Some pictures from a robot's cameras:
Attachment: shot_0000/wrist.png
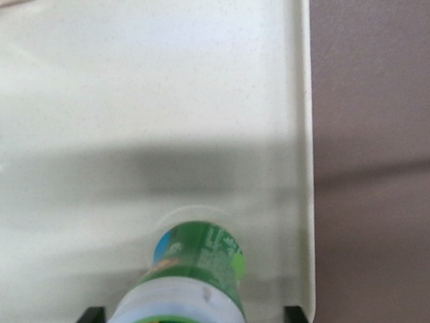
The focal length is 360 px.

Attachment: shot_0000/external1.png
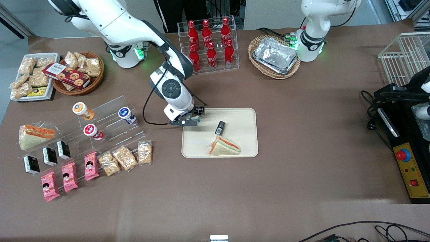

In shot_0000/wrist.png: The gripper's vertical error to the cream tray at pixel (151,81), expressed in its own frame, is 105 mm up.
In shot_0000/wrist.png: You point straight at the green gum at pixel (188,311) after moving 0 mm to the left and 18 mm up.
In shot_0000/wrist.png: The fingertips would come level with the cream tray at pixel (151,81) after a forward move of 37 mm.
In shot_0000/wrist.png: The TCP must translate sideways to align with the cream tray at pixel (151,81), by 25 mm to the left.
